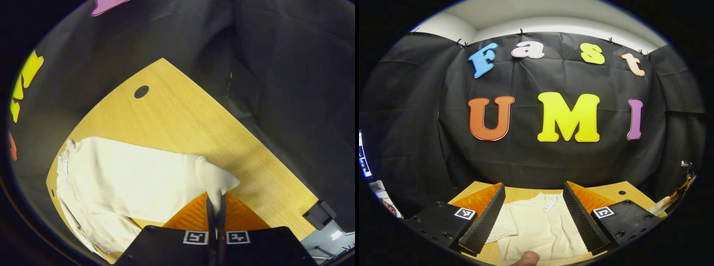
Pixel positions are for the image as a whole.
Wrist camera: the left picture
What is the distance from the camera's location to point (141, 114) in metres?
0.43

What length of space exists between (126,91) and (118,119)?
14.9 cm

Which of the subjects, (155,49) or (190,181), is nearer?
(190,181)

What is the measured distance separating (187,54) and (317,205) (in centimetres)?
77.0

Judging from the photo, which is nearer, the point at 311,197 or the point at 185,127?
the point at 311,197

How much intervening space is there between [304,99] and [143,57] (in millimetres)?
707

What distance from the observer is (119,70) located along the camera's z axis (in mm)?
527

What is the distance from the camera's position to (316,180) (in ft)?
1.71

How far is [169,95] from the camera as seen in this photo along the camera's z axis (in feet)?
1.37

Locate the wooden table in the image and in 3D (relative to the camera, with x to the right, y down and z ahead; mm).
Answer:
(182, 103), at (10, -92, 385)

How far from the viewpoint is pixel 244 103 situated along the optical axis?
90.7 centimetres

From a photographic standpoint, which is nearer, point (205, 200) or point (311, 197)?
point (205, 200)

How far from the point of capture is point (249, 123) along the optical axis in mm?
1004

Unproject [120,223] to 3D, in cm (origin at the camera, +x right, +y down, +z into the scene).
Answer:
(-16.3, 24.4, 26.4)

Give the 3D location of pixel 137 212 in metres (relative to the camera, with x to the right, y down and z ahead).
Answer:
(-0.106, 0.200, 0.274)

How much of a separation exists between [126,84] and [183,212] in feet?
1.94

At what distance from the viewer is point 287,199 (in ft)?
0.58

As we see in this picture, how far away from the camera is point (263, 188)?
208 millimetres
